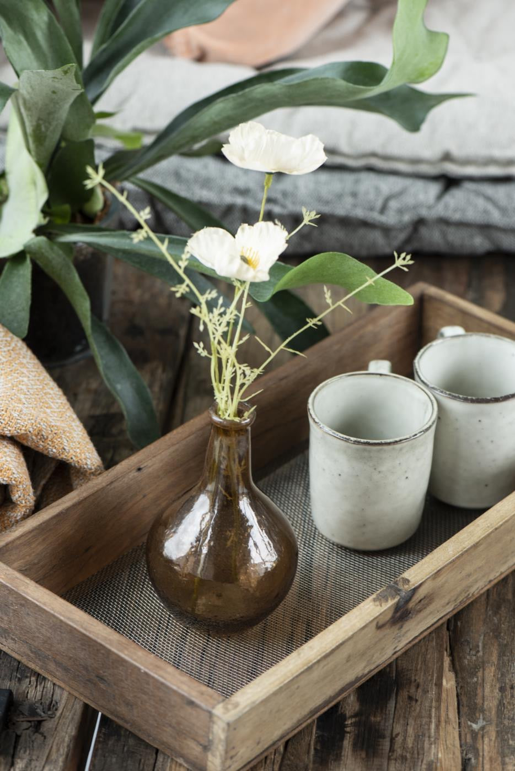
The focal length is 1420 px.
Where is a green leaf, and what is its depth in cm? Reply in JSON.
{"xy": [102, 345], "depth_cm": 105.8}
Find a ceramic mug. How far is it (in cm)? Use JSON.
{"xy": [370, 456], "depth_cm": 90.2}
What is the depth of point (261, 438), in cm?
101.8
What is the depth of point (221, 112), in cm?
105.0
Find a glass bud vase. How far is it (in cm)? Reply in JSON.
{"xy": [222, 541], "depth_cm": 84.6}
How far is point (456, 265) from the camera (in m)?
1.418
